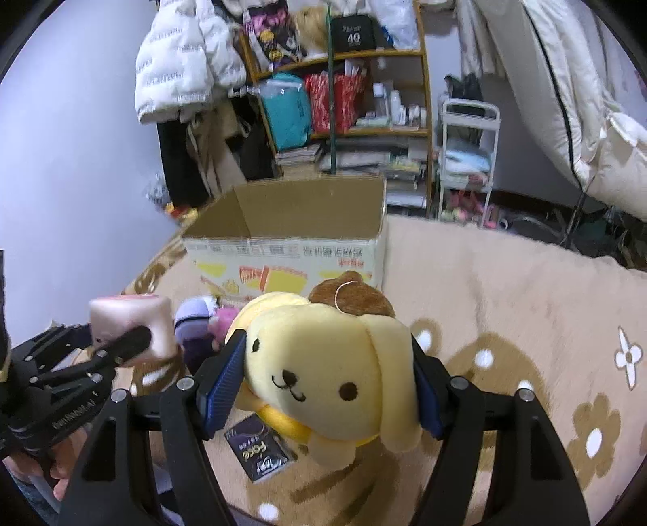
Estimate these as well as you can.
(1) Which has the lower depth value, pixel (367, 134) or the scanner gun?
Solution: not in view
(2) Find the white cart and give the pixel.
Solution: (465, 154)
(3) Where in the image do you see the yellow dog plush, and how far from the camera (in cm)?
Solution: (336, 364), 8 cm
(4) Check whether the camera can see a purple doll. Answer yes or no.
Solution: yes
